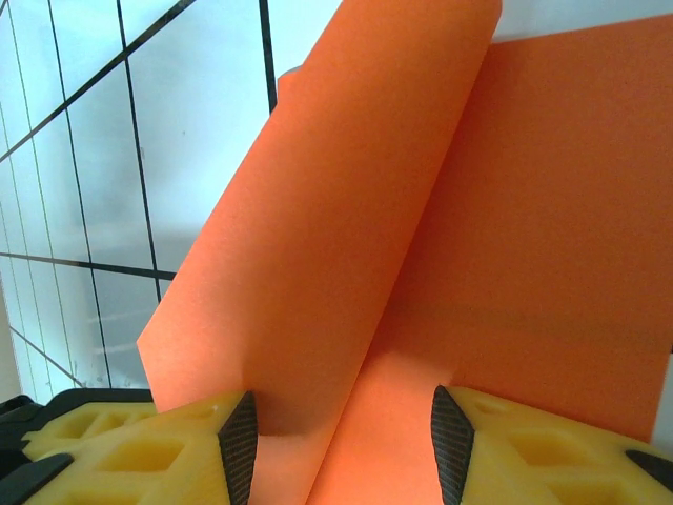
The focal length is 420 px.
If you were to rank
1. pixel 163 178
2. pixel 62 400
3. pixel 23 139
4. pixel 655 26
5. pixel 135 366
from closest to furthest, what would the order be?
pixel 655 26 < pixel 62 400 < pixel 163 178 < pixel 135 366 < pixel 23 139

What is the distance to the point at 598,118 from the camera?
67mm

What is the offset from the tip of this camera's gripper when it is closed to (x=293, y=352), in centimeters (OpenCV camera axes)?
(-1.2, -1.2, 0.3)

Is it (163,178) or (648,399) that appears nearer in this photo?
(648,399)

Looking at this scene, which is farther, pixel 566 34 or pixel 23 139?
pixel 23 139

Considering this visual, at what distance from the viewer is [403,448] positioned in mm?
106

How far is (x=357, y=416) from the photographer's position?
0.378 ft

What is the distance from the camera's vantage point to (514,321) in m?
0.081

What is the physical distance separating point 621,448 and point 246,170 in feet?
0.280

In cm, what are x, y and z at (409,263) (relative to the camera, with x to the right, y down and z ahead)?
(1.7, 0.2, 9.6)

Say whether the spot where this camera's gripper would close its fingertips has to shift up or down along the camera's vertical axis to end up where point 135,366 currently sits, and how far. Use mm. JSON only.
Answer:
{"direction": "down", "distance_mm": 28}

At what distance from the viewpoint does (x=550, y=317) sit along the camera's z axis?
76 millimetres

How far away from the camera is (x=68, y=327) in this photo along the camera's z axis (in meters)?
0.332

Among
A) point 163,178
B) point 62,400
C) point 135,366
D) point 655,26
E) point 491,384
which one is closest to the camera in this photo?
point 655,26

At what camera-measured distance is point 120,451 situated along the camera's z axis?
0.068 meters

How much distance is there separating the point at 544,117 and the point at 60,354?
424 millimetres

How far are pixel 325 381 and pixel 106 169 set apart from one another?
7.34 inches

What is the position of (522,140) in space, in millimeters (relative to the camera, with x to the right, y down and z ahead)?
(34, -21, 75)

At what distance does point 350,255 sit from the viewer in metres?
0.091

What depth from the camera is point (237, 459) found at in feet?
0.274

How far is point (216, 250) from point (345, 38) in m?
0.053

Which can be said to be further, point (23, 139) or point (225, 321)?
point (23, 139)

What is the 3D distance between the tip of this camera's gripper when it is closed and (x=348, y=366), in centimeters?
1.1

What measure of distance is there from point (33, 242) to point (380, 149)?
0.412m

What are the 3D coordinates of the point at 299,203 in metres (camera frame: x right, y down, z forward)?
(-0.008, -0.011, 0.089)

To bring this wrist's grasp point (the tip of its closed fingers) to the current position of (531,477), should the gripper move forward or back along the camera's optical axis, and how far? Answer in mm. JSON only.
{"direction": "back", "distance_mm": 36}
